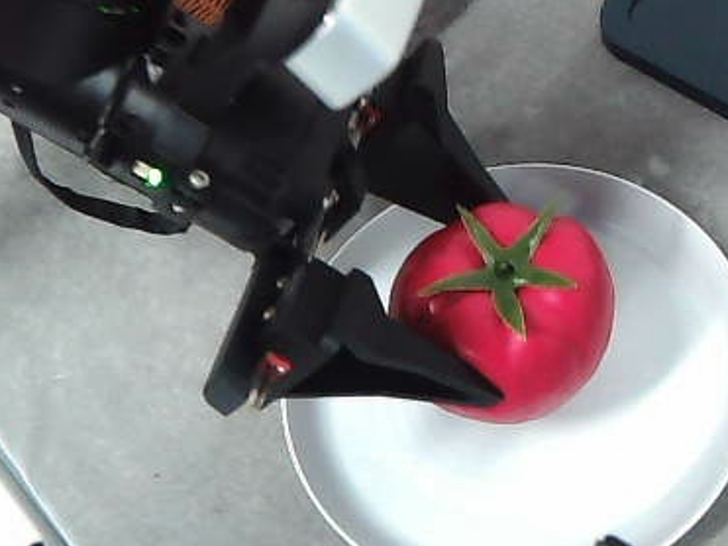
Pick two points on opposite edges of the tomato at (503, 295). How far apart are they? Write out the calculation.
Actual size ≈ 7.3 cm
Endpoints: (461, 220), (563, 401)
Size in pixels = √((563 - 461)² + (401 - 220)²) = 208 px
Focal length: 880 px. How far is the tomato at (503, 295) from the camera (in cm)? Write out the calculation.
Distance = focal length · actual size / size in pixels = 880 · 7.3 / 208 = 30.9 cm
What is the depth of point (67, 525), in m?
0.413
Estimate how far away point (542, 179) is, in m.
0.380
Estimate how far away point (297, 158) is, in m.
0.256
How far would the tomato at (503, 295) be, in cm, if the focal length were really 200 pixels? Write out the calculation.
Distance = focal length · actual size / size in pixels = 200 · 7.3 / 208 = 7.0 cm
